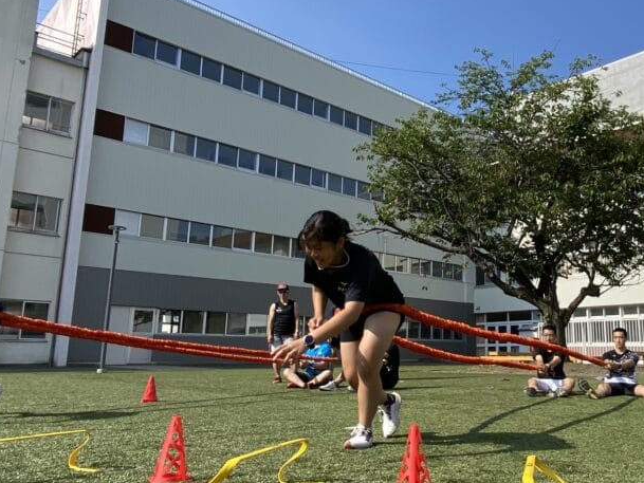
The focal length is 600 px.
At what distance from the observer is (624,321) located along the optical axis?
68.9ft

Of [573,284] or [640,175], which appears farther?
[573,284]

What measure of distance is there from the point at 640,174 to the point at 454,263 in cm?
1964

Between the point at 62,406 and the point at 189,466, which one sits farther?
the point at 62,406

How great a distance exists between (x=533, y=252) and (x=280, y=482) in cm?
1273

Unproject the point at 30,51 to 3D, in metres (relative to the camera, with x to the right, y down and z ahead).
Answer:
(-8.28, -5.69, 20.51)

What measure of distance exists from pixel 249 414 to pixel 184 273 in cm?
1752

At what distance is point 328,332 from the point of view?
366 cm

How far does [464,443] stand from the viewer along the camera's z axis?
4228 millimetres

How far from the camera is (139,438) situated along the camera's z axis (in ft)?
15.7

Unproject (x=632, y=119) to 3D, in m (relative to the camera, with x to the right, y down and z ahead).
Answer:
(8.36, -3.30, 14.70)

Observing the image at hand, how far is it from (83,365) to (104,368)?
261 centimetres

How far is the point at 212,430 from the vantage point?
17.2ft

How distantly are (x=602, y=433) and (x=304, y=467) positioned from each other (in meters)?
2.43

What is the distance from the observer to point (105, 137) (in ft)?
72.8

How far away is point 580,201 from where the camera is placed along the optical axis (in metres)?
13.1

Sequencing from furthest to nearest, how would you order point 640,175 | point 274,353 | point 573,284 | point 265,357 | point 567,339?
point 573,284, point 567,339, point 640,175, point 265,357, point 274,353

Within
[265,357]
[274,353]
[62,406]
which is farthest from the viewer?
[62,406]

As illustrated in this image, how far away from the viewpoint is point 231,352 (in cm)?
493

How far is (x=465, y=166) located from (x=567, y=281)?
1423cm

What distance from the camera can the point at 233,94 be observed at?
25448 millimetres

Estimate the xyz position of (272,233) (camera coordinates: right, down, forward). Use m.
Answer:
(-1.72, -0.35, 25.73)

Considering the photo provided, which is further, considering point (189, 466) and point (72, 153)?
point (72, 153)
